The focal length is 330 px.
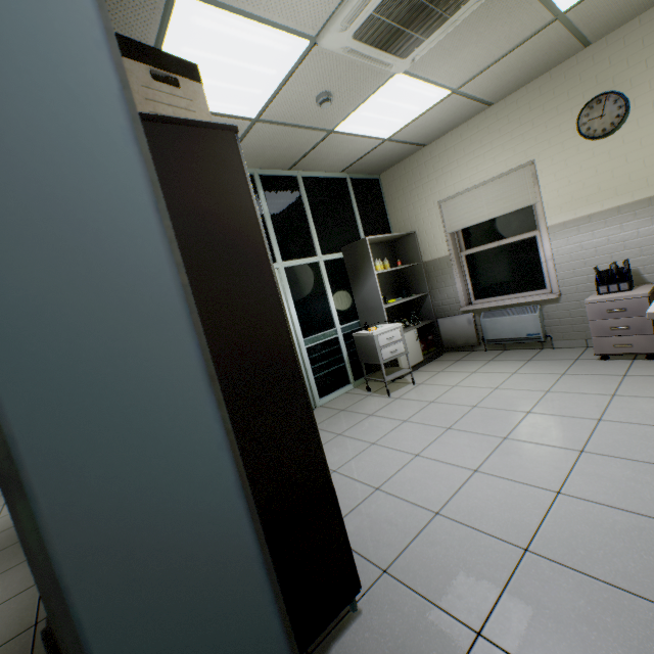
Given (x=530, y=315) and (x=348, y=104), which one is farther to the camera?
(x=530, y=315)

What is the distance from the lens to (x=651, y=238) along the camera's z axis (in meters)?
3.47

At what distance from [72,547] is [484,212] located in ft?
17.3

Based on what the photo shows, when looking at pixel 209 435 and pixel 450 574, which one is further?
pixel 450 574

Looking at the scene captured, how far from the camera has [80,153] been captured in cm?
37

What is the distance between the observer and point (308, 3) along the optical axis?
210 centimetres

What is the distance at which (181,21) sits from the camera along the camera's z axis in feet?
6.55

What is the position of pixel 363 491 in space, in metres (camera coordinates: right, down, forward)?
(0.27, 1.21, 2.42)

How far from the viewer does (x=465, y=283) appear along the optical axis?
17.2 ft

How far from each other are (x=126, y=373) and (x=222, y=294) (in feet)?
2.94

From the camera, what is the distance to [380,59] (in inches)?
106

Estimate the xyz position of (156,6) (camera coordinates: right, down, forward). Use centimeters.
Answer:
(-97, -183, 187)

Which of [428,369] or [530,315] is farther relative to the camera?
[428,369]

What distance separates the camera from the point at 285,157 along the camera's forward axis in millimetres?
4172

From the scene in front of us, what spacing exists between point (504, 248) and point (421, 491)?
384cm

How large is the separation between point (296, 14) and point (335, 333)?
351cm

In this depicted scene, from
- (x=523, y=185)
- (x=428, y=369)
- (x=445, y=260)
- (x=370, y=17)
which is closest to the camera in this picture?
(x=370, y=17)

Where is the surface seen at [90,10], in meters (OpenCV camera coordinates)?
(-0.28, -0.38, 0.39)

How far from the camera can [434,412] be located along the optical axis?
3.42 meters

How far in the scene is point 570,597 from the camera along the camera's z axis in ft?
4.43

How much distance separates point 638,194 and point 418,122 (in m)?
2.54

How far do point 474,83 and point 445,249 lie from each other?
7.27ft

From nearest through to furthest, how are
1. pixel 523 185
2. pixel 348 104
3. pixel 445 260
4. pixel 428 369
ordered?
pixel 348 104 → pixel 523 185 → pixel 428 369 → pixel 445 260
